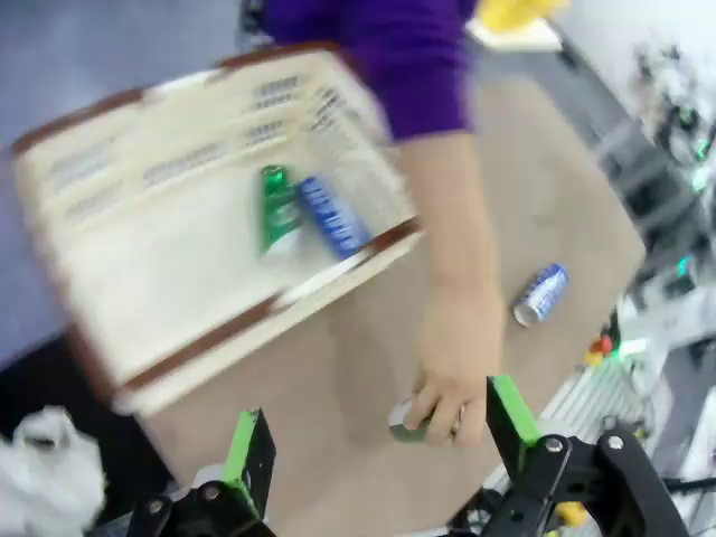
The photo places the spot at pixel (285,299) at a depth of 30 cm.
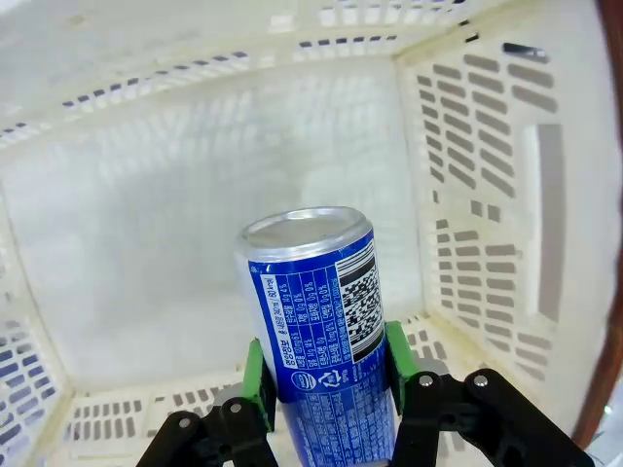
The photo places the spot at pixel (422,322) at a depth of 30 cm.
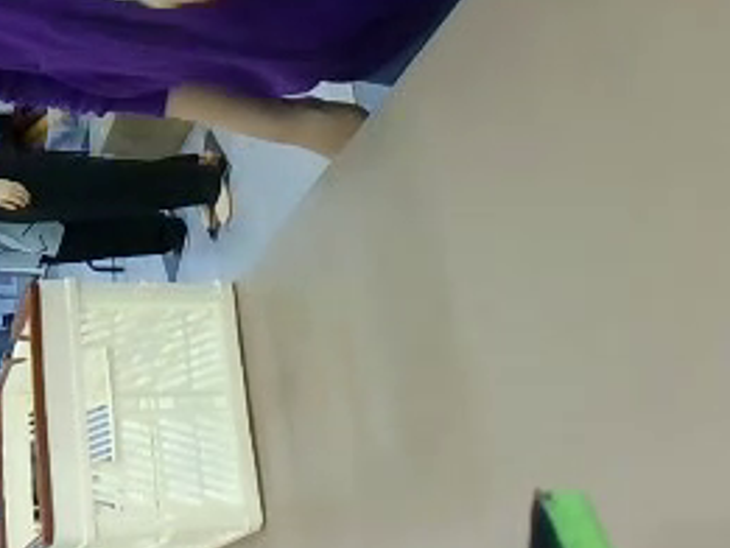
The photo places the spot at pixel (703,535) at a depth of 45 cm.
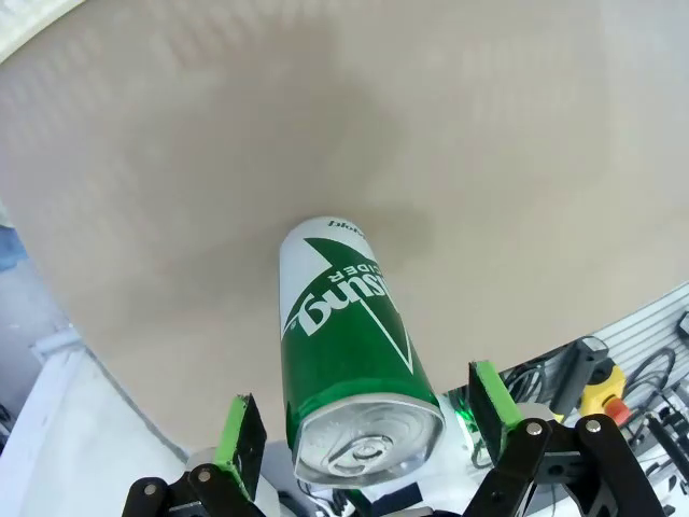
The photo places the spot at pixel (179,56) at a depth of 16 cm.
